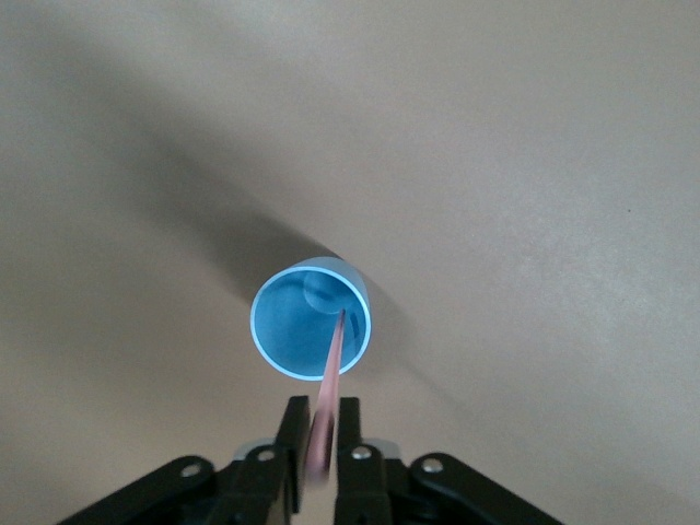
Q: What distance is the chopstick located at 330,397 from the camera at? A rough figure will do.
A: The chopstick located at 330,397 sits 7 in from the camera.
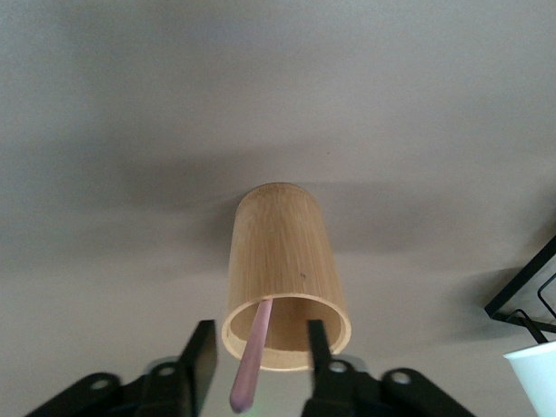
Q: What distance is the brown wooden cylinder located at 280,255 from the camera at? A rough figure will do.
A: The brown wooden cylinder located at 280,255 sits 9 in from the camera.
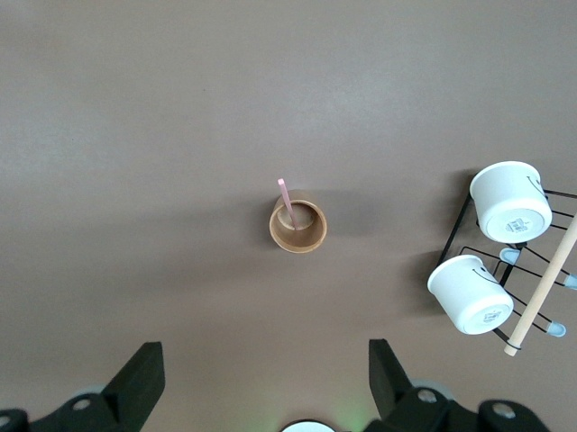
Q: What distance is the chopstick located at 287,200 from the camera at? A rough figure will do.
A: The chopstick located at 287,200 sits 21 in from the camera.
